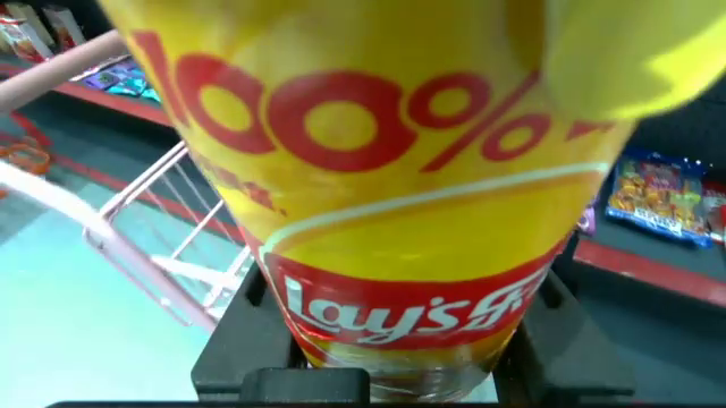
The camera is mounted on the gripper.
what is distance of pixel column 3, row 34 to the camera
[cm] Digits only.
127.9
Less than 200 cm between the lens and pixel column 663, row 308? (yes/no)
yes
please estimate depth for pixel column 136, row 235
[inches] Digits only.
54.3
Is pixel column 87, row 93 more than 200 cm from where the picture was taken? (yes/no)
no
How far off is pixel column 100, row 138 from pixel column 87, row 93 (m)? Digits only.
0.630
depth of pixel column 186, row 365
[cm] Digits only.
104.6
